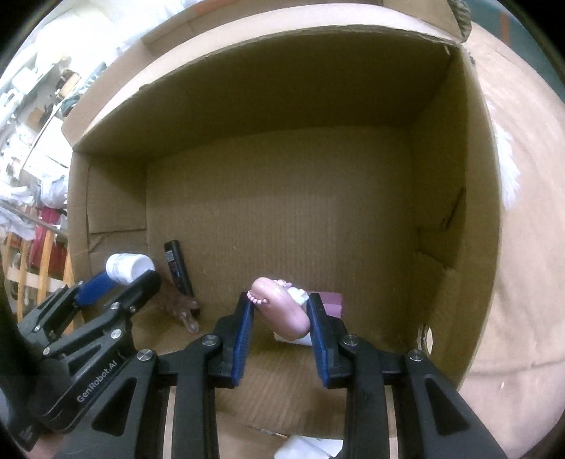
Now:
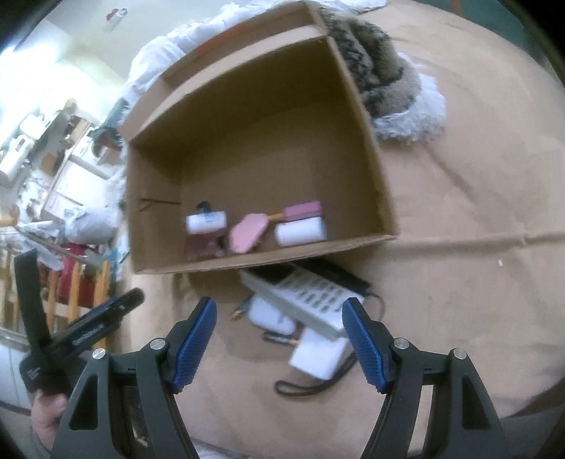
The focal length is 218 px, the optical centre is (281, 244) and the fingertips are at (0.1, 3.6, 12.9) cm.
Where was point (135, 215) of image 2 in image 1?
[80, 253]
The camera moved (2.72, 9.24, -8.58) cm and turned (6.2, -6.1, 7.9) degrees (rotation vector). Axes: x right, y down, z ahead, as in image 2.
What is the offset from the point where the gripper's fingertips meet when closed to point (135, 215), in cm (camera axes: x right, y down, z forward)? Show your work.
In image 1: (80, 253)
Lens distortion: too large to triangulate
Depth by eye ≈ 23.9 cm
Right of the camera ≈ -19.2 cm
Down from the camera ≈ -3.8 cm
From the fingertips = (right, down, depth) - fingertips = (-19.2, -3.8, 23.9) - (0.1, 3.6, 12.9) = (-19.3, -7.4, 11.0) cm
Would the fingertips close on that exact spot? no
